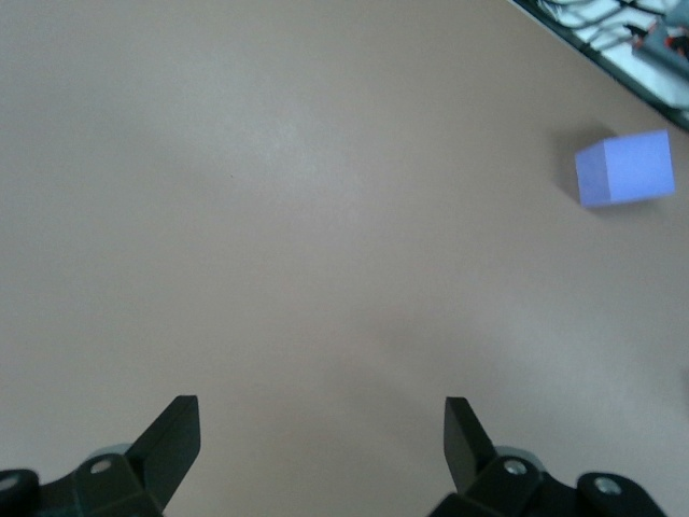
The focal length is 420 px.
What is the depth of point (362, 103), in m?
0.475
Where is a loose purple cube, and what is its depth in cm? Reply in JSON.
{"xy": [626, 168], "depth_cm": 40.2}
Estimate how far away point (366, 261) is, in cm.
48.3
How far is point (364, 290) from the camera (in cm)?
48.4
